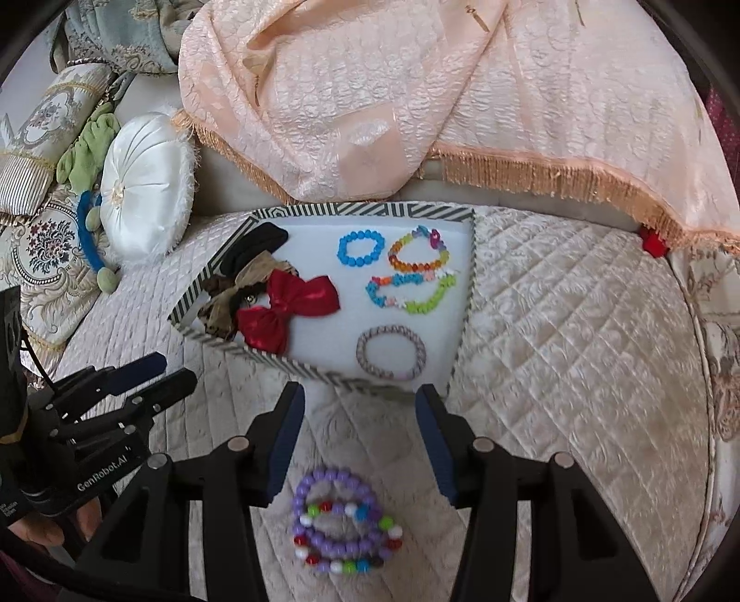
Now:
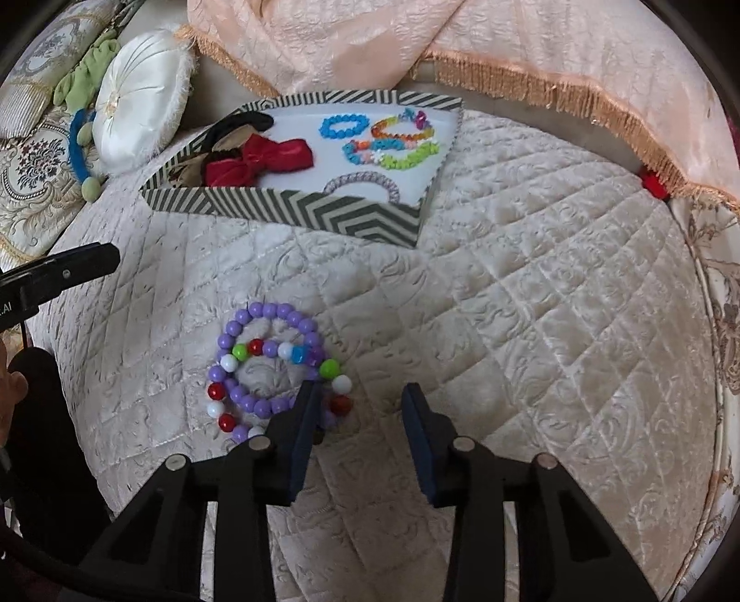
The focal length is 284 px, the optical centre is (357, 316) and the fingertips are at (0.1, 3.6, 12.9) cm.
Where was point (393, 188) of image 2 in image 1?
[420, 346]
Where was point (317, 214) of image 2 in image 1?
[357, 388]
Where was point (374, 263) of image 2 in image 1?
[410, 426]
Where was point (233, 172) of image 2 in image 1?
[264, 321]
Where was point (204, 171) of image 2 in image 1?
[233, 314]
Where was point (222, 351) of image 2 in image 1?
[297, 509]
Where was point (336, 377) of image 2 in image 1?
[391, 527]
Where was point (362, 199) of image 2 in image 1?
[398, 387]
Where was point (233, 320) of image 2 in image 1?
[301, 483]
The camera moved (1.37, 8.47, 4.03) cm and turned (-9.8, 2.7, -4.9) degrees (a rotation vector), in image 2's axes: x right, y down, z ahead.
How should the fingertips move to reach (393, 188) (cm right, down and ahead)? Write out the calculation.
Match in image 1: (420, 346)
Lens distortion: too large to triangulate
Depth ~ 19.9 cm
Right of the camera ~ 2.7 cm
Down from the camera ~ -9.8 cm
From the fingertips = (right, down, depth) - fingertips = (2.7, -9.8, 19.9) - (0.1, 3.6, 12.9) = (2.6, -13.4, 7.0) cm
Between the fingers? no
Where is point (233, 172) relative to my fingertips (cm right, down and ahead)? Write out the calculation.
Match in image 1: (264, 321)
Lens distortion: too large to triangulate
Depth ~ 21.7 cm
Right of the camera ~ -11.3 cm
Down from the camera ~ -13.2 cm
From the fingertips = (right, down, depth) - fingertips = (-11.3, -13.2, 21.7) - (0.1, 3.6, 12.9) = (-11.4, -16.8, 8.8) cm
Between the fingers? no
